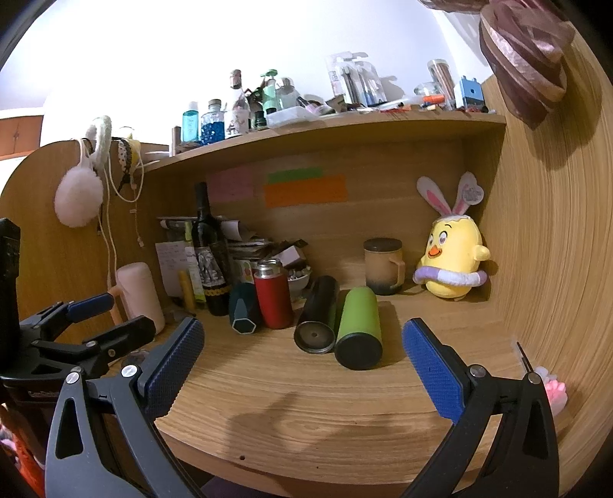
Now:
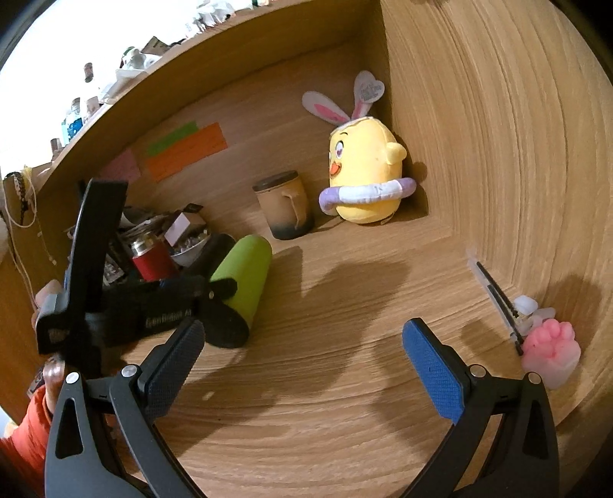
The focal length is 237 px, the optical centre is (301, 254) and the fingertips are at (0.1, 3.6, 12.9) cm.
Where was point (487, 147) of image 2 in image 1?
[544, 273]
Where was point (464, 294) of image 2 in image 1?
[506, 361]
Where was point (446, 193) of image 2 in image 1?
[507, 292]
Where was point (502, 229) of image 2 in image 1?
[537, 328]
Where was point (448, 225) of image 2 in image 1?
[501, 313]
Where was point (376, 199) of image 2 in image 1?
[462, 285]
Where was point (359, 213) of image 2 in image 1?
[444, 290]
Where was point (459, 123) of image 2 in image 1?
[532, 252]
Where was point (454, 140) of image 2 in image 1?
[524, 261]
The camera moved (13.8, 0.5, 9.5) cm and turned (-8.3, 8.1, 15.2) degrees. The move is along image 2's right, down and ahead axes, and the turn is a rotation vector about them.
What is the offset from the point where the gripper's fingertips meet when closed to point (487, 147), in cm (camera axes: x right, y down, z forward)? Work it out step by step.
Same point in image 1: (544, 273)
Lens distortion: too large to triangulate
Depth: about 14.7 cm
Right of the camera: about 16.7 cm
Down from the camera: about -9.6 cm
From the fingertips = (right, down, depth) - fingertips = (16.7, -9.6, 14.7) - (0.1, 3.6, 12.9) = (16.6, -13.2, 1.8) cm
Between the fingers? no
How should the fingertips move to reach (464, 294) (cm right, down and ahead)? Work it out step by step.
Same point in image 1: (506, 361)
Lens distortion: too large to triangulate
Depth: about 18.5 cm
Right of the camera: about 15.5 cm
Down from the camera: about 3.8 cm
From the fingertips = (right, down, depth) - fingertips = (15.5, 3.8, 18.5) - (0.1, 3.6, 12.9) = (15.4, 0.2, 5.6) cm
Between the fingers? no
